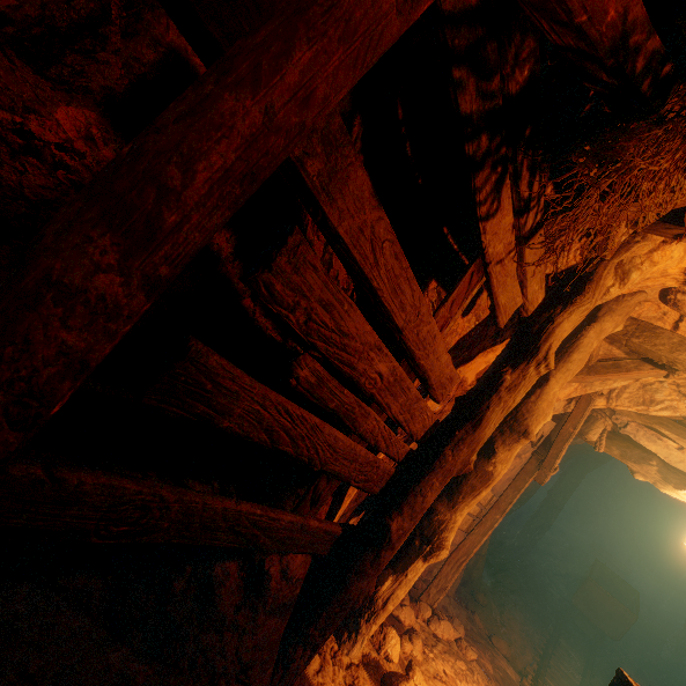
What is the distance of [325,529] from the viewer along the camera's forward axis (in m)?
2.39

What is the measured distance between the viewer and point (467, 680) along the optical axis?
14.7 ft

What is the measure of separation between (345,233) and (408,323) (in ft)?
2.26

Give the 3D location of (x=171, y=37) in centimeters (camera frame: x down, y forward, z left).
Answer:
(-88, 108, 49)

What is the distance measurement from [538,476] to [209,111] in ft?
21.2

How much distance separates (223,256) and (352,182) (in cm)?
58

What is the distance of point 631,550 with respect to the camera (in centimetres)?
1315

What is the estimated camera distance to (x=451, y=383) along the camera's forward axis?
2546 mm

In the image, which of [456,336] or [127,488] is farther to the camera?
[456,336]

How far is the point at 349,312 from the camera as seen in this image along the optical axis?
1.57 metres

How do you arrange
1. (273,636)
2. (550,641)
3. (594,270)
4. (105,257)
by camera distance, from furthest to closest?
1. (550,641)
2. (594,270)
3. (273,636)
4. (105,257)

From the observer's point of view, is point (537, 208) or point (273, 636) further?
point (273, 636)

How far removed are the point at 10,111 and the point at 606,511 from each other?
18.2 meters

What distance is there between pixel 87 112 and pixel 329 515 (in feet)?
8.72

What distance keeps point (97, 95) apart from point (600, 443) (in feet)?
22.4

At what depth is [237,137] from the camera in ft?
2.59

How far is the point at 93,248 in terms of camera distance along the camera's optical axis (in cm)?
74

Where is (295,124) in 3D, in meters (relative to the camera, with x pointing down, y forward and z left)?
(-0.49, 0.84, 0.11)

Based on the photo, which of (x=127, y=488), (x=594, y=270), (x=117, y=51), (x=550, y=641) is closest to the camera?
(x=117, y=51)

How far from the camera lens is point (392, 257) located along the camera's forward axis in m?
1.54

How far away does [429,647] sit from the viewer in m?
4.59

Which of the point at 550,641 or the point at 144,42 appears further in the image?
the point at 550,641

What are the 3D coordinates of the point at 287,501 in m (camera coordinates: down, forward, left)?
(1.00, 2.34, 0.35)
